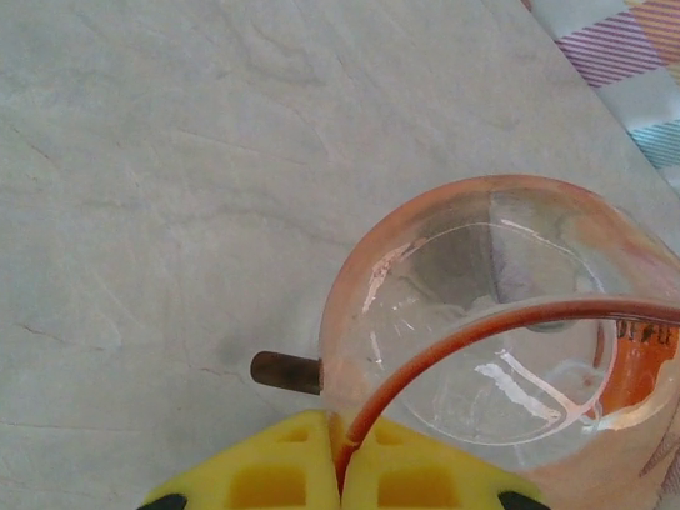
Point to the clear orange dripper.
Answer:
(493,315)

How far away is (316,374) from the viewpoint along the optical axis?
0.297 m

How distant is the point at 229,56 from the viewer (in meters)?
0.348

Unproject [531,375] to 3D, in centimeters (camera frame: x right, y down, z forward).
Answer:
(4.7, 3.0, 12.0)

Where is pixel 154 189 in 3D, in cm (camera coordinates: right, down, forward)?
(-12.2, -4.3, 32.1)

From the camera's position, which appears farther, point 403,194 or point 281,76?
point 403,194

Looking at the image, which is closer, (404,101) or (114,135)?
(114,135)

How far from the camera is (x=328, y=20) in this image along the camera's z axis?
15.48 inches

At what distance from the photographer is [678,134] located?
0.614 metres

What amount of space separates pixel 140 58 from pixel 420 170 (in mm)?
247

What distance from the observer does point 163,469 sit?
0.323m

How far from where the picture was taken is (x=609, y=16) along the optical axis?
1.672 ft

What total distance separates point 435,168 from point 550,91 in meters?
0.204

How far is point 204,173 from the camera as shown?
0.338m

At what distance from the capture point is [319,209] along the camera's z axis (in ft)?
1.275

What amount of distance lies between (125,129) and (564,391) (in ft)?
0.962

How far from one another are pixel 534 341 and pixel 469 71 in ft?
1.383

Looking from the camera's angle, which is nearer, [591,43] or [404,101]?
[404,101]

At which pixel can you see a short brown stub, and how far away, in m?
(285, 371), 0.307 m
